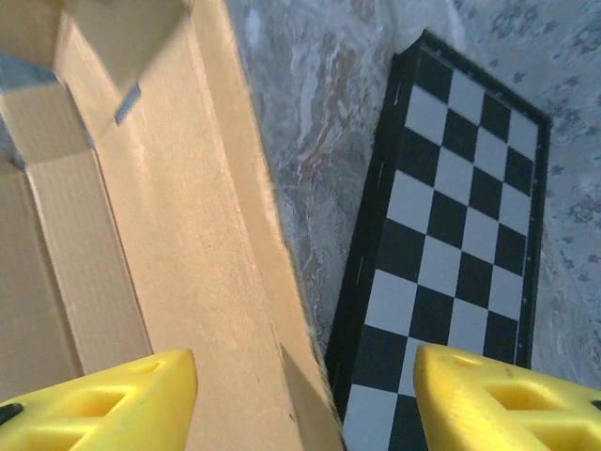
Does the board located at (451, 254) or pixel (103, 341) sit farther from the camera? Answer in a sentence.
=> The board located at (451, 254) is more distant.
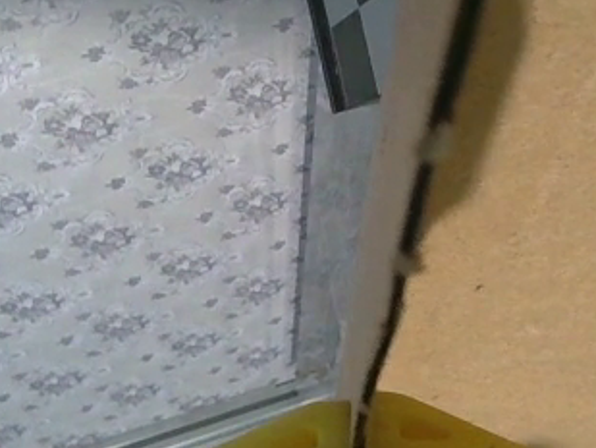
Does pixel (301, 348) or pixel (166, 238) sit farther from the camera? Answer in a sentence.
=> Pixel (301, 348) is more distant.
